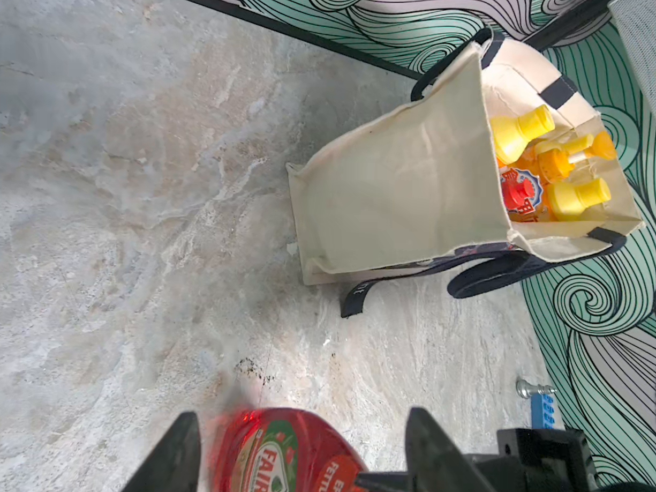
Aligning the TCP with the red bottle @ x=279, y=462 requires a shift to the left.
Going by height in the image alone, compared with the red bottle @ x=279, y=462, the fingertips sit higher.
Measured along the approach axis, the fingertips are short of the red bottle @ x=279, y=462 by 9.6 cm.
